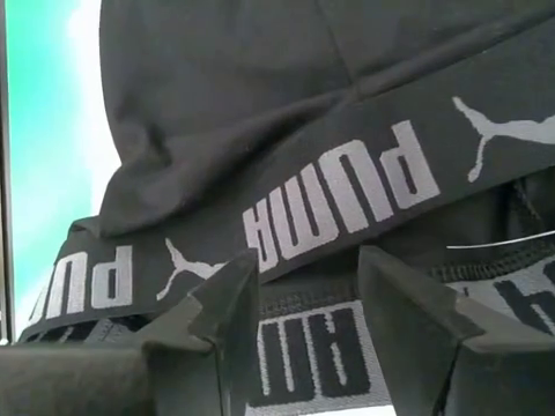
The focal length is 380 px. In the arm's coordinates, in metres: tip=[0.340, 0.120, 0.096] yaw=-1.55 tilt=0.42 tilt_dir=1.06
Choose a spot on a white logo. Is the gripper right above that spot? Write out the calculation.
White logo: at (523, 127)
Going straight down, the gripper lands at: (322, 253)
Error right in the image: about 0.059 m
Error up in the image: about 0.042 m
Image right, in the arm's axes = (cos(yaw), sin(yaw)) = (cos(-1.55), sin(-1.55)) = (0.021, -1.000)
Image up, in the arm's axes = (-sin(yaw), cos(yaw)) = (1.000, 0.021)
Move = error right * image right + error up * image up = 0.059 * (0.021, -1.000) + 0.042 * (1.000, 0.021) = (0.043, -0.058) m
Goal = tip + move = (0.340, 0.120) + (0.043, -0.058) = (0.383, 0.062) m
Distance to move = sqrt(0.043^2 + (-0.058)^2) = 0.072 m
Lined up (within 0.02 m)? 0.072 >= 0.02, so no
